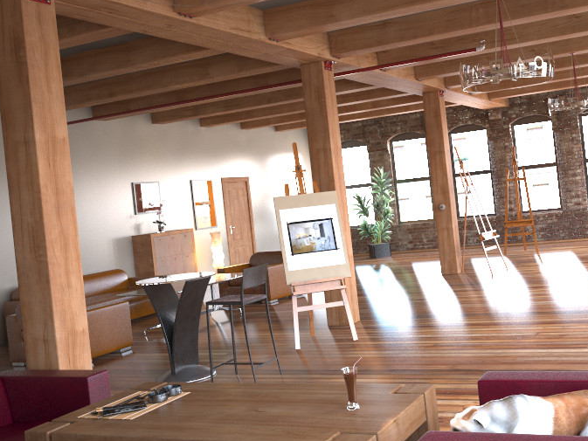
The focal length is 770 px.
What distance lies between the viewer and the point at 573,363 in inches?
236

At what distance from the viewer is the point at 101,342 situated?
28.3ft

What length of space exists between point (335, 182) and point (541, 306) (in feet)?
9.04

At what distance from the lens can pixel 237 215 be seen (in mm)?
16005

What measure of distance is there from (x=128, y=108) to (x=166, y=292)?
5.56 metres

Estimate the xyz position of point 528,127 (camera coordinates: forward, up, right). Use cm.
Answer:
(1697, 207, 523)

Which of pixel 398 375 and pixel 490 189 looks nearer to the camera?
pixel 398 375

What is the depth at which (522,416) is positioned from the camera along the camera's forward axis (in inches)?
118

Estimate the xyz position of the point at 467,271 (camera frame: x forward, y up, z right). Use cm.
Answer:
(1309, -86, 296)

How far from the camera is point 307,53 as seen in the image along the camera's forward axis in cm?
837

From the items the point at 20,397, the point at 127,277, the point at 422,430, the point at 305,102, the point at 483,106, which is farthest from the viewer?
the point at 483,106

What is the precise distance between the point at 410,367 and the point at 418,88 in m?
6.67

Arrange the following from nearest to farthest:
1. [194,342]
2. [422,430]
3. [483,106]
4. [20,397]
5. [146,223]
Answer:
[422,430] < [20,397] < [194,342] < [146,223] < [483,106]

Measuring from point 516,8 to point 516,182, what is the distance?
788 cm

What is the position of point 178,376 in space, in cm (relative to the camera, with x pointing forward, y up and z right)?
(700, -139, -102)

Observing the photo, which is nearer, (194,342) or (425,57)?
(194,342)

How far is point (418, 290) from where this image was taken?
37.2ft

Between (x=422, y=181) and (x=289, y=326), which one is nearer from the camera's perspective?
(x=289, y=326)

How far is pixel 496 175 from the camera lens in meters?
17.2

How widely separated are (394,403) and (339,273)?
467 centimetres

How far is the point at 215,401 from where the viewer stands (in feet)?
12.8

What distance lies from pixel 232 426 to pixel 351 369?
1.89 feet

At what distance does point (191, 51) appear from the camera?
7.97 meters
